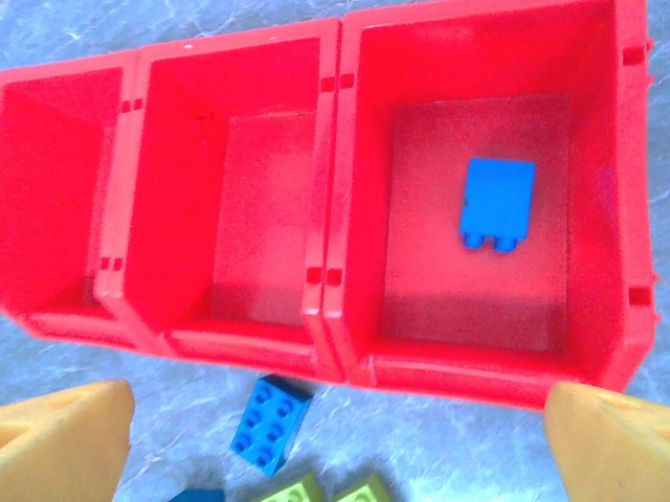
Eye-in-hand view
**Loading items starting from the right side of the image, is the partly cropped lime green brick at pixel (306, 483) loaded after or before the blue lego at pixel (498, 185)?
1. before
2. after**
2. after

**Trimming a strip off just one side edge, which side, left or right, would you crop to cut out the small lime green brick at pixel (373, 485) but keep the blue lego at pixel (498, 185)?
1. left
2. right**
1. left

